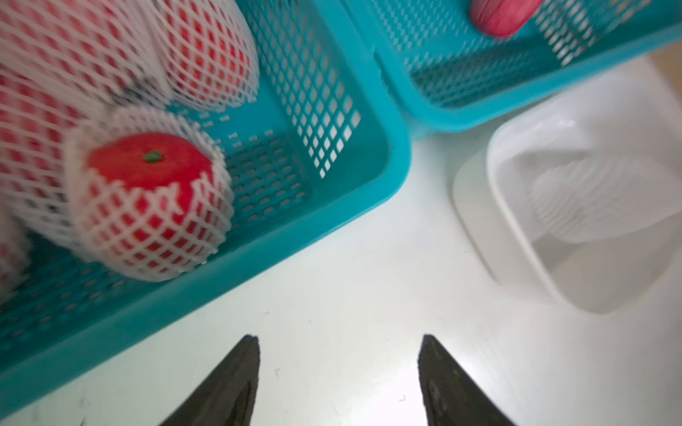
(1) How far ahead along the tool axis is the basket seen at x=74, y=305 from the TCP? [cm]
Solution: 6.3 cm
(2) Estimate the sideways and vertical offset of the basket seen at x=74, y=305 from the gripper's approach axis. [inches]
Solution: 7.6 in to the left / 1.9 in down
